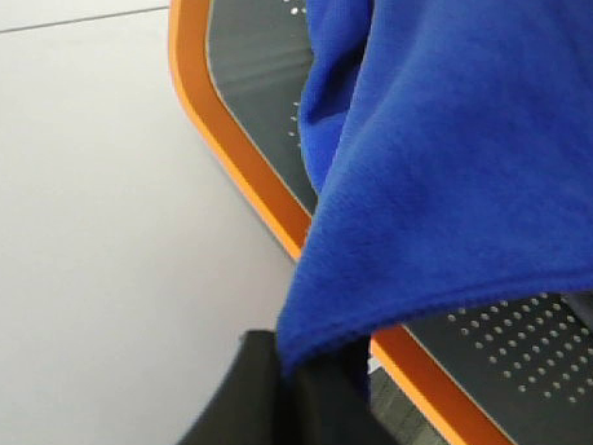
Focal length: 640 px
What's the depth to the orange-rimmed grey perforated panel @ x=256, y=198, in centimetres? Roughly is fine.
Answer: 40
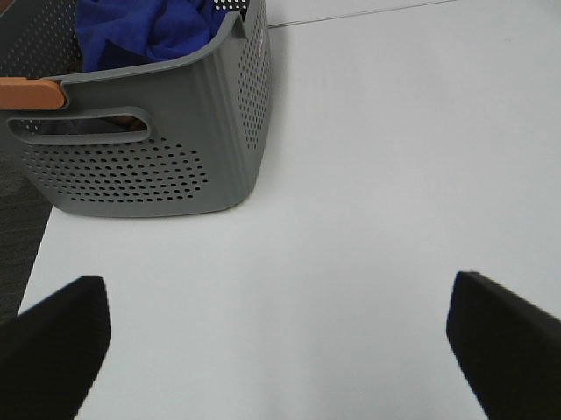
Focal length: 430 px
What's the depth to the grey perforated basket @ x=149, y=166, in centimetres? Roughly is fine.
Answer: 40
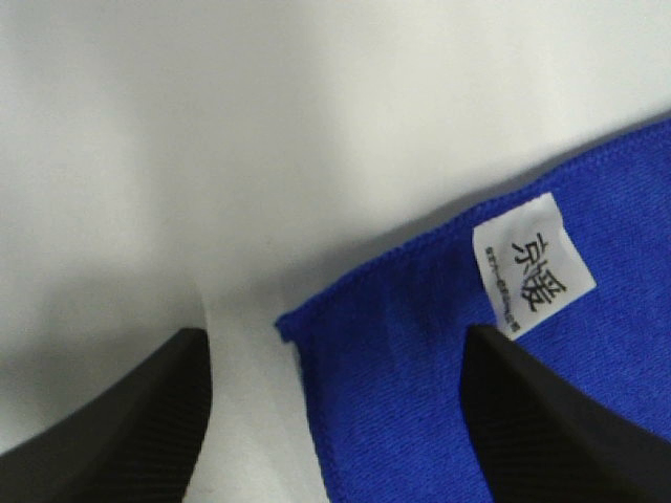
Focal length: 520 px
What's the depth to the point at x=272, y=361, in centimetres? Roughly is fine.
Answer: 13
